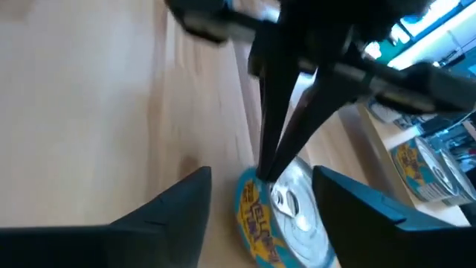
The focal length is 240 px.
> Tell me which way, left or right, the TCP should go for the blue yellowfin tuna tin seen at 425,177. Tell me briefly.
right
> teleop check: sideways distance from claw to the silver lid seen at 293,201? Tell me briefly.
Maybe 2.4 cm right.
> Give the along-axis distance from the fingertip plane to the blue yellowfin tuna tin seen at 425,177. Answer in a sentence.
I'd say 15.6 cm.
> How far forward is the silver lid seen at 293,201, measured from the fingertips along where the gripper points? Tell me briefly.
4.3 cm or so.
